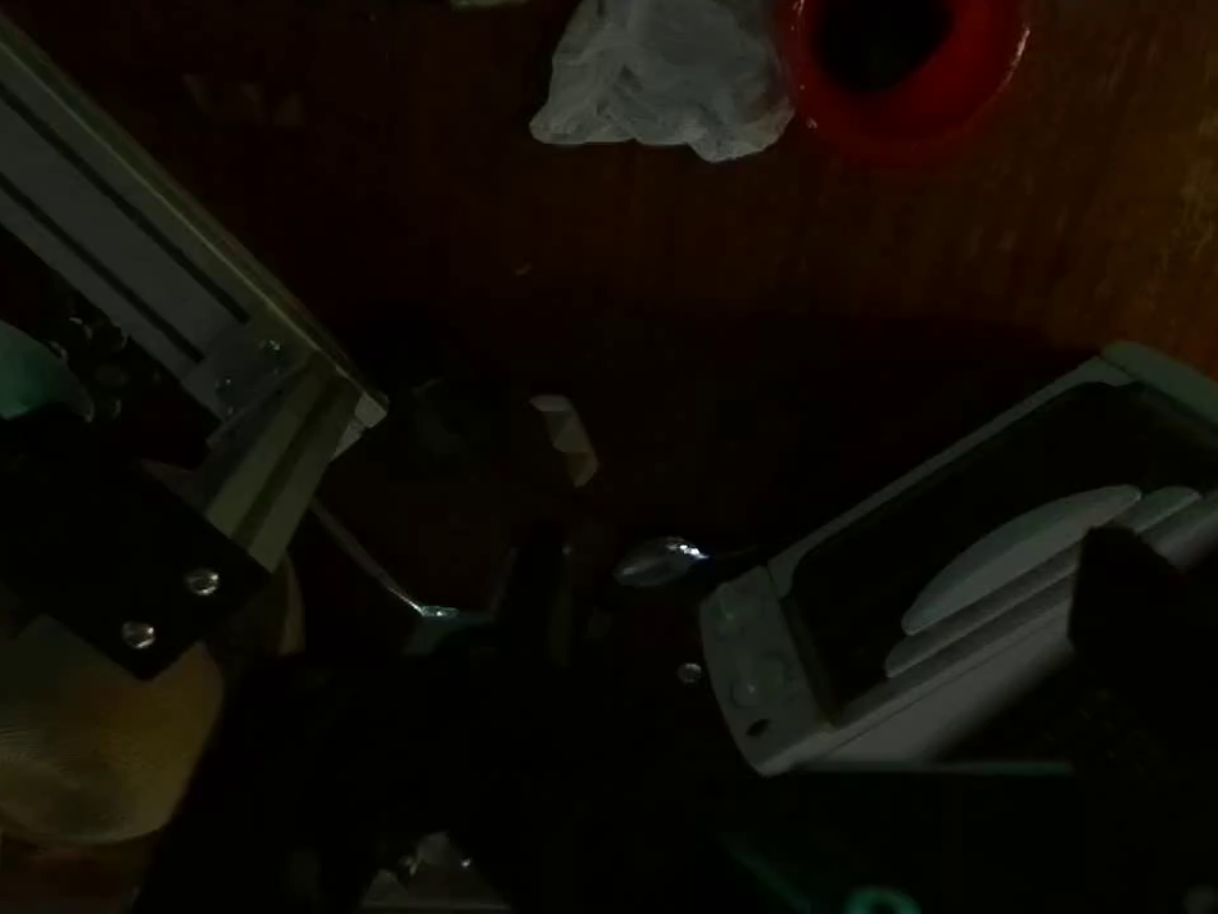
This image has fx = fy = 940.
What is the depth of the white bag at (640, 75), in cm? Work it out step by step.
Physical size ~ 13.9 cm
Opposite edges: (553, 75), (780, 75)
Apparent size = 780 - 553 = 227 px
Depth = focal length * physical size / apparent size = 940 * 13.9 / 227 = 57.6 cm
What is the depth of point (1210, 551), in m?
0.522
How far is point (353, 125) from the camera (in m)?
0.581
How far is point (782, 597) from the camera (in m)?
0.669
